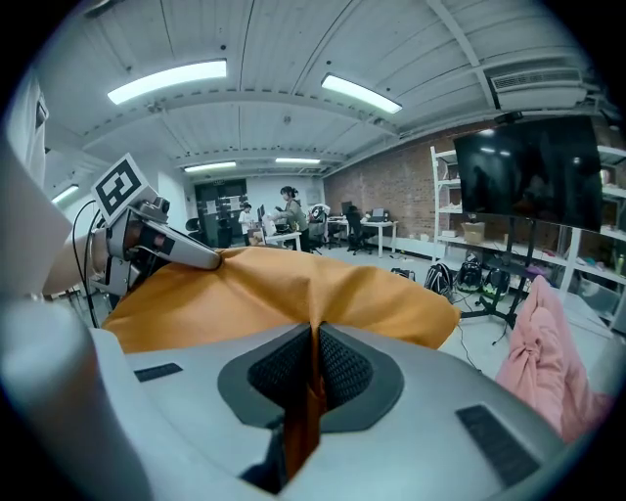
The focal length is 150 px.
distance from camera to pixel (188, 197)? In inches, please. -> 141.0 in
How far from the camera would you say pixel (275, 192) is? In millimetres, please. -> 4774 mm
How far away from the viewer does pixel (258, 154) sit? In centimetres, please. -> 323.2 cm
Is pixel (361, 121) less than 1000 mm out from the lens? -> no
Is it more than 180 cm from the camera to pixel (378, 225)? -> yes
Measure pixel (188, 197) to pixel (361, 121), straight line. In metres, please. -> 4.944 m
